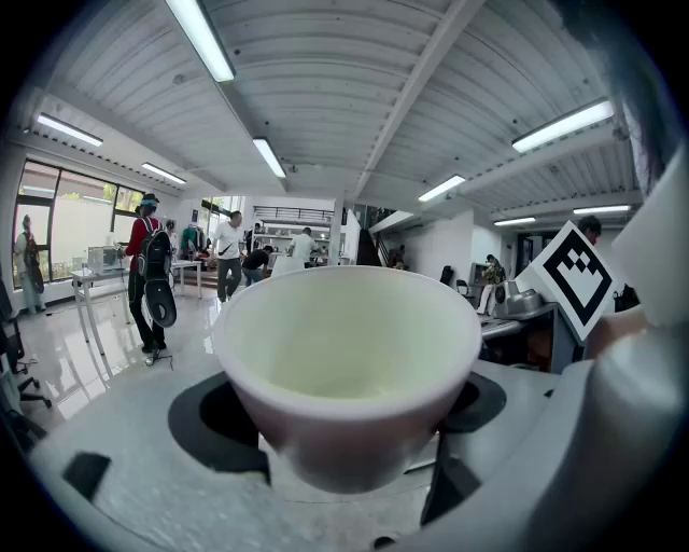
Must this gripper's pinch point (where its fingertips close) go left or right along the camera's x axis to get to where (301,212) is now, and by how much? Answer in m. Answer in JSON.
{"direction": "left", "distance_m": 1.283}

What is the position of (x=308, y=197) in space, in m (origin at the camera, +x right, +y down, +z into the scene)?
(-0.986, -2.103, 4.119)

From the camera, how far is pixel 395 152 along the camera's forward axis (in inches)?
88.39

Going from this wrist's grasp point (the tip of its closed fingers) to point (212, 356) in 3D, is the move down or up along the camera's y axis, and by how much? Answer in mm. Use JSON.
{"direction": "down", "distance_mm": 769}

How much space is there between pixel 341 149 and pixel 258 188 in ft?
8.888

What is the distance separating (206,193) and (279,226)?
8.161ft

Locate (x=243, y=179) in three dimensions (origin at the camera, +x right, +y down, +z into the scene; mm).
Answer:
(-2471, -2347, 3274)

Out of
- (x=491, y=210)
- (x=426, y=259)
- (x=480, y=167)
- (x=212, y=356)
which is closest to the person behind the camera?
(x=212, y=356)

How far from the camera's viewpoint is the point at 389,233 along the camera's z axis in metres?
6.181

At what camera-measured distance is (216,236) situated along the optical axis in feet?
7.318

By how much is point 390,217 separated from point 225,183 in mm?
5209

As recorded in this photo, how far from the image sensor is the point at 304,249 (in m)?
3.124

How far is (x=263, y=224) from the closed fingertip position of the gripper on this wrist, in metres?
4.473

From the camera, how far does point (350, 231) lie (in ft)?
18.784

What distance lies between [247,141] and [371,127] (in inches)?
76.24

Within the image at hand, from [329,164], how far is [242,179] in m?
2.303

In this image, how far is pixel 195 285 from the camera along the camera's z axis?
3235 millimetres

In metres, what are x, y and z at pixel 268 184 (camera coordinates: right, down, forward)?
(-1.962, -2.330, 3.659)

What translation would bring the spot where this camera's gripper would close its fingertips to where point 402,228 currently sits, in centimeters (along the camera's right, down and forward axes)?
(221.9, -188.6, 587.9)

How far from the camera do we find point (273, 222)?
3.843 meters

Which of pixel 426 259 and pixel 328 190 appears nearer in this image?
pixel 328 190

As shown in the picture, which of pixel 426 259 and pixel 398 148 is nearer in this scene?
pixel 398 148

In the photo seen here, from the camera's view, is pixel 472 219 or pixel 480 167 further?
pixel 472 219

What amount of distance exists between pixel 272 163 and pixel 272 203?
101.62 inches

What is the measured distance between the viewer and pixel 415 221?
5412 mm

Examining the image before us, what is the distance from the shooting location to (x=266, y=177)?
10.606 feet

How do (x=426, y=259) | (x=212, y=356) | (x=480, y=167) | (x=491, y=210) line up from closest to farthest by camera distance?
(x=212, y=356), (x=480, y=167), (x=491, y=210), (x=426, y=259)
